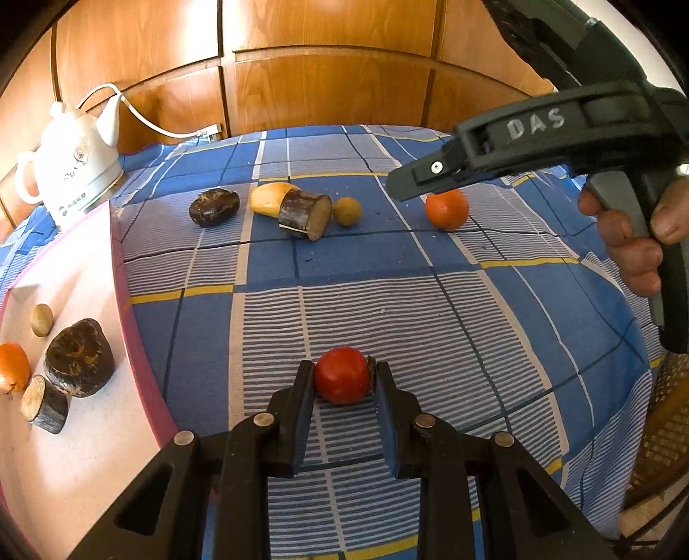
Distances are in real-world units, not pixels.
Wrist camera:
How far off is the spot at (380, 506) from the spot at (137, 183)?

44.6 centimeters.

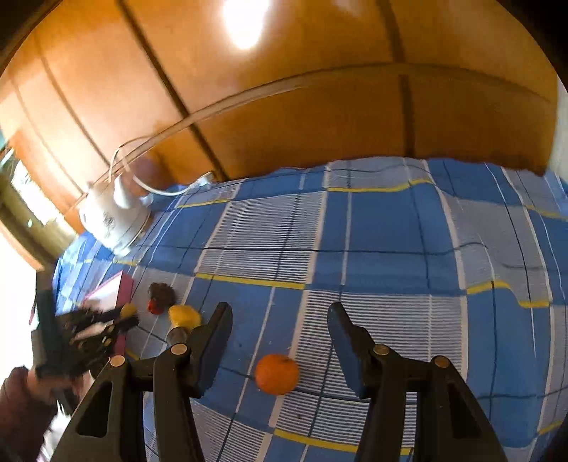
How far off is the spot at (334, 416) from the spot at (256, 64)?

44.9 centimeters.

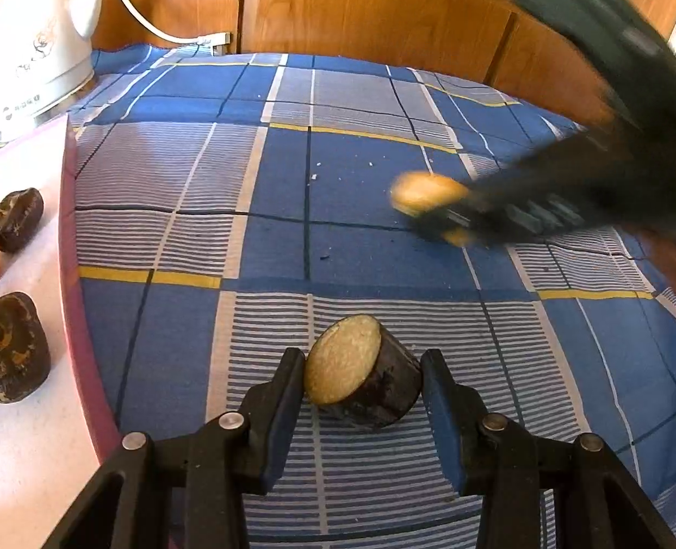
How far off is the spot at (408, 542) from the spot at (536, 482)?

7.2 centimeters.

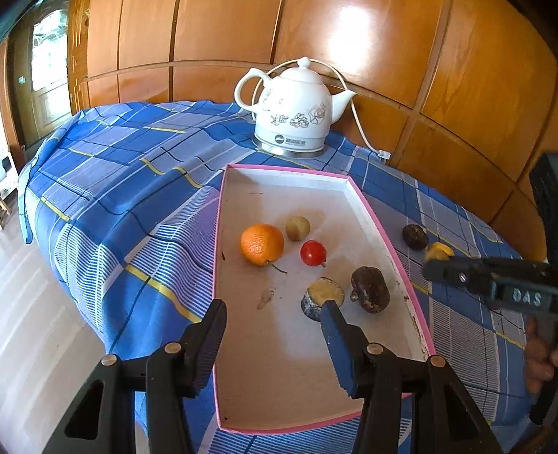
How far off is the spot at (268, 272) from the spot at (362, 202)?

16.7 centimeters.

